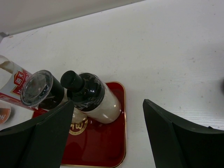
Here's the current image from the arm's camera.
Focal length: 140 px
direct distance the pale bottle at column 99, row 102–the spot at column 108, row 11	14.6 inches
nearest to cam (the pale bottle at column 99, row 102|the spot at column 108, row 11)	The pale bottle at column 99, row 102
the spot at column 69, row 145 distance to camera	11.5 inches
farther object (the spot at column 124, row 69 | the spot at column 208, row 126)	The spot at column 124, row 69
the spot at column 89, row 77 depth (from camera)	8.2 inches
